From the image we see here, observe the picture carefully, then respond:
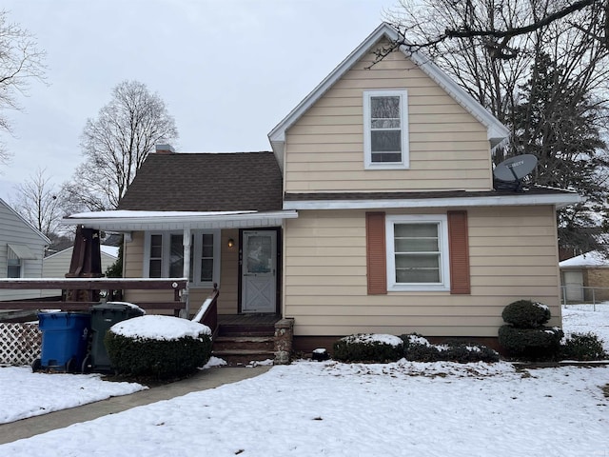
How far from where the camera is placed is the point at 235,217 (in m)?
8.98

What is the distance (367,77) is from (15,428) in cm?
853

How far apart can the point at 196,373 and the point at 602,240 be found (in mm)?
17123

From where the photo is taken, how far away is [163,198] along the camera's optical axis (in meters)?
11.3

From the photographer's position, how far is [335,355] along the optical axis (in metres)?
8.29

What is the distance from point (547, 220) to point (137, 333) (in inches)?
314

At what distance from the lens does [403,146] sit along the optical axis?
9352 mm

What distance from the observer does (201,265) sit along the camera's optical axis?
11.2 m

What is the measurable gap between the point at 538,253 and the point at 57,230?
49.2 metres

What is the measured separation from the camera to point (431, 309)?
880cm

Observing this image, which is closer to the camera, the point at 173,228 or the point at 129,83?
the point at 173,228

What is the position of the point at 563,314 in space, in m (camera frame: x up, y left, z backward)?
(-3.86, -11.61, -19.55)

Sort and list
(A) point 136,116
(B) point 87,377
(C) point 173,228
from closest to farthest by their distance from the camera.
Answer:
(B) point 87,377 → (C) point 173,228 → (A) point 136,116

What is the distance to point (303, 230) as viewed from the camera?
29.9ft

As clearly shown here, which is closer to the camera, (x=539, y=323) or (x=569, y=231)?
(x=539, y=323)

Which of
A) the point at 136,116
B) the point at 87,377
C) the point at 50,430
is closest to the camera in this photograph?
the point at 50,430

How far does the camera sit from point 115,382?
6504mm

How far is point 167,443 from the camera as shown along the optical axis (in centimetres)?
405

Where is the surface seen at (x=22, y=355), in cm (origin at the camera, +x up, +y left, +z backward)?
(-228, 506, -782)

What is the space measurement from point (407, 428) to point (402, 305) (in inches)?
173

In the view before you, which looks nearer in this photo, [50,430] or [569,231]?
[50,430]

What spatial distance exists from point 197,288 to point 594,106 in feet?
46.6

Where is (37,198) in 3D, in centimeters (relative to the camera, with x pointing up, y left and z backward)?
(302, 2693, -4403)
